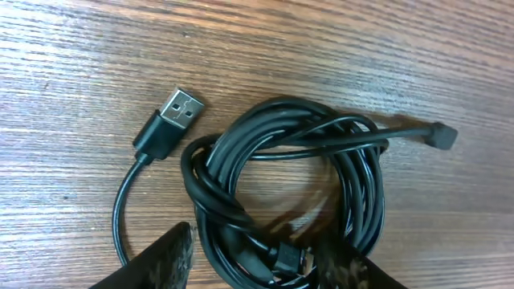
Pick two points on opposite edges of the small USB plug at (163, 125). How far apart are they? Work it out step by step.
True span ≈ 1.4 cm
Opposite edges: (151, 116), (181, 139)
Span in pixels = √((181 - 151)² + (139 - 116)²) = 38 px
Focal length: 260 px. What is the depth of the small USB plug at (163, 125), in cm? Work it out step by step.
Depth = focal length × true span / span in pixels = 260 × 1.4 / 38 = 9.6 cm
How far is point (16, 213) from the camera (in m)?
0.11
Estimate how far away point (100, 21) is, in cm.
9.3
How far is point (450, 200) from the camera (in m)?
0.16
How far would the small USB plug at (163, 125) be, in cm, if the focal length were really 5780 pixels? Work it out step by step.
Depth = focal length × true span / span in pixels = 5780 × 1.4 / 38 = 212.9 cm
